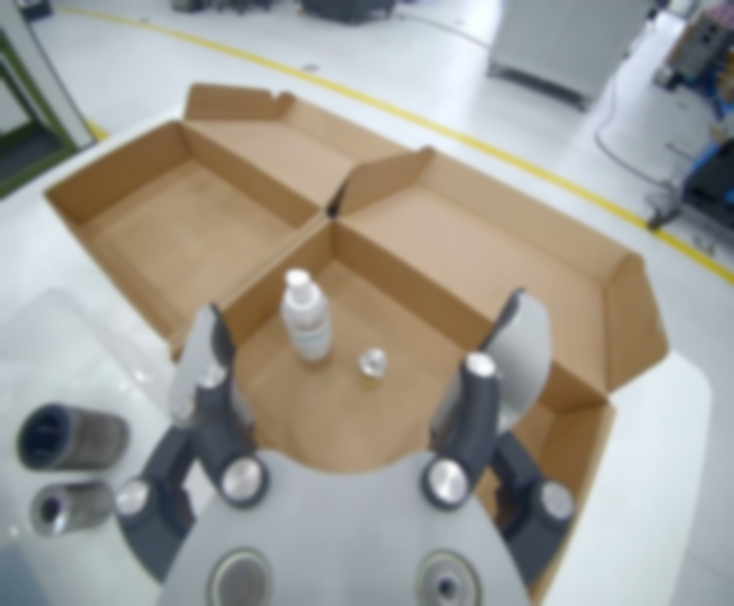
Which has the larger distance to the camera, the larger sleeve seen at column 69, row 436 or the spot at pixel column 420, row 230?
the spot at pixel column 420, row 230
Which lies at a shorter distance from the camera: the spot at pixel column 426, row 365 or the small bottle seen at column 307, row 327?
the small bottle seen at column 307, row 327
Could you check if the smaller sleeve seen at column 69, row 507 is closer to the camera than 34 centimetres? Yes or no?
yes
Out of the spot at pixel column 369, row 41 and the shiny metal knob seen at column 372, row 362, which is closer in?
the shiny metal knob seen at column 372, row 362
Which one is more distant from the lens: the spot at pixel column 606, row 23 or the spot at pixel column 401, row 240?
the spot at pixel column 606, row 23
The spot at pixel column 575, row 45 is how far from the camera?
~156.1 centimetres
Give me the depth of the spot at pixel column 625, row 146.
~158.4 centimetres
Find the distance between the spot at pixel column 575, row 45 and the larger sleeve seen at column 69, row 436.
~274.6 centimetres
